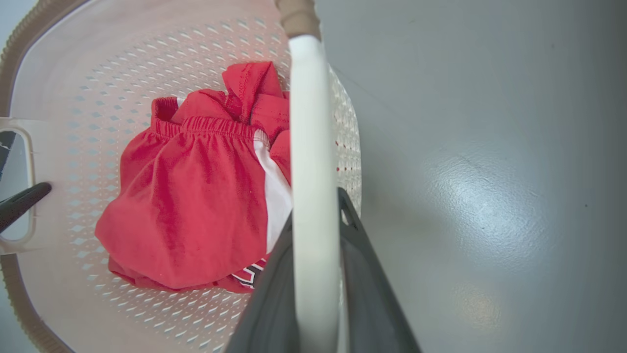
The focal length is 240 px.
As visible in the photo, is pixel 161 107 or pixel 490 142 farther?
pixel 161 107

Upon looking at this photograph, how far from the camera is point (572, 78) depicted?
158 mm

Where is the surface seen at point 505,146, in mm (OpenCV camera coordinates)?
(136, -19, 169)

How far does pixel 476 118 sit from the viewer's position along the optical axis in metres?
0.175

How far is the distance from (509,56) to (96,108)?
0.334 metres

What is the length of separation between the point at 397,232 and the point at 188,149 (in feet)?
0.569

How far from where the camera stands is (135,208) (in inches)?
6.40

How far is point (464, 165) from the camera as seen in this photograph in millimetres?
179

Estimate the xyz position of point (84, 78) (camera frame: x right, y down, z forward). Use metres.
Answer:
(-0.180, -0.073, 0.173)

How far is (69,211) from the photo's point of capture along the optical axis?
20.7cm

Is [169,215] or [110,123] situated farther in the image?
[110,123]

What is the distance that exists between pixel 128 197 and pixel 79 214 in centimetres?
10.2

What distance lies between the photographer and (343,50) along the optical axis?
20.8cm

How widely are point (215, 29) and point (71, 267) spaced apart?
242 mm

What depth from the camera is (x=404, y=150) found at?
19.3cm

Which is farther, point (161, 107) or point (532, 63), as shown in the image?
point (161, 107)

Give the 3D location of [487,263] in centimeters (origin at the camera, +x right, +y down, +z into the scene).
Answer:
(12.8, 6.8, 17.6)

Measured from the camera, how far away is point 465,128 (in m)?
0.178

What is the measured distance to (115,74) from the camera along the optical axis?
0.596 ft

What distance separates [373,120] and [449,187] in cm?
8.0

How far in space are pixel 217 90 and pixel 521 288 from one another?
28.8 centimetres
